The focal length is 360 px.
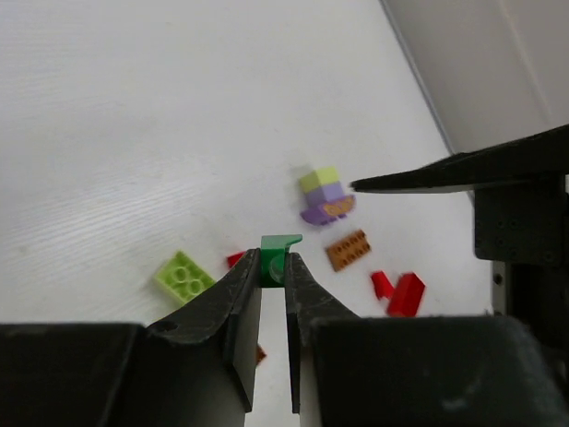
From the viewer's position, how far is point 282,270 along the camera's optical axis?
13.9 cm

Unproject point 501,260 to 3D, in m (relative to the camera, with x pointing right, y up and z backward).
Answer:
(0.112, -0.024, -0.185)

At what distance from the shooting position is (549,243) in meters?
0.161

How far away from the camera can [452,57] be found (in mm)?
669

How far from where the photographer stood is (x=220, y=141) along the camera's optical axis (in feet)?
1.236

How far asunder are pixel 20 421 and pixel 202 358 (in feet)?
0.083

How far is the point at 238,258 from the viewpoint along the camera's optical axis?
338mm

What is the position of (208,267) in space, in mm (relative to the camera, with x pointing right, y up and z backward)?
(-70, -51, -335)

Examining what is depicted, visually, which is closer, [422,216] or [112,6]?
[112,6]

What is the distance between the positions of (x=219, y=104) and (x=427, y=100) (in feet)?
1.433

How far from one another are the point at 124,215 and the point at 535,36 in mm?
663

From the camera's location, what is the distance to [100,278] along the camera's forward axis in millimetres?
280

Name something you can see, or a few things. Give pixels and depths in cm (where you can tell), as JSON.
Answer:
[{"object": "worktop", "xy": [127, 131], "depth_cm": 32.2}, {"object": "green brick", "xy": [281, 243]}]

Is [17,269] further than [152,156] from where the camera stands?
No

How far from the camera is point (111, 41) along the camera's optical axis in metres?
0.333

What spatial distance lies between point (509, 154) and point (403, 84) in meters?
0.532

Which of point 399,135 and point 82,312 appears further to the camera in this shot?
point 399,135

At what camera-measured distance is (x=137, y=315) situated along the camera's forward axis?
0.948 ft
